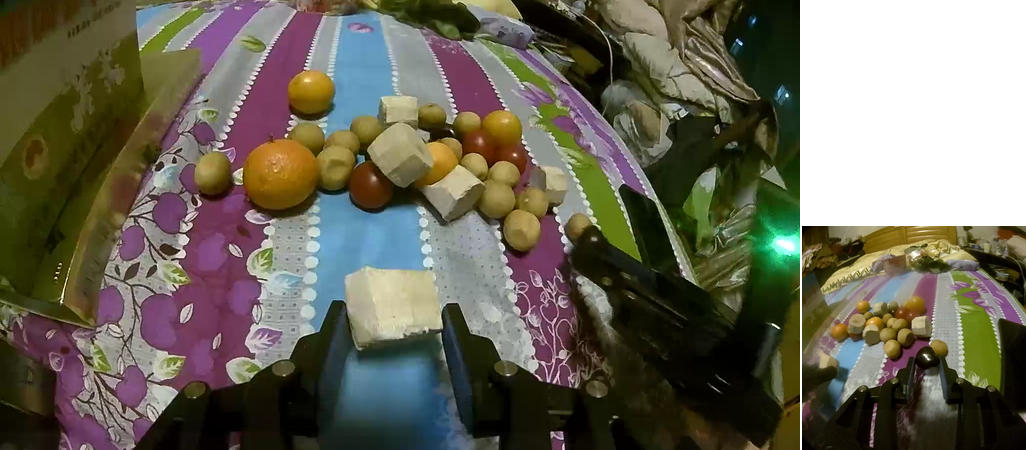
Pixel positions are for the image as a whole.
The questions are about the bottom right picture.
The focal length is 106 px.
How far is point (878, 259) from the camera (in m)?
0.48
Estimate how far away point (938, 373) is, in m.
0.13
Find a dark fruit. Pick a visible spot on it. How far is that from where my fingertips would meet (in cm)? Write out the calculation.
Where the fingertips would meet: pixel (926, 365), depth ~ 12.9 cm
Dark fruit: pixel (927, 357), depth ~ 11.6 cm
Ahead = object depth - fingertip depth = 11.6 - 12.9 = -1.3 cm
Right of the fingertips ~ 0.1 cm
Down from the fingertips ~ -1.2 cm
Distance = sqrt(ahead**2 + right**2 + down**2) = sqrt((-1.3)**2 + 0.1**2 + (-1.2)**2) = 1.8 cm
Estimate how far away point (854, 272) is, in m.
0.52
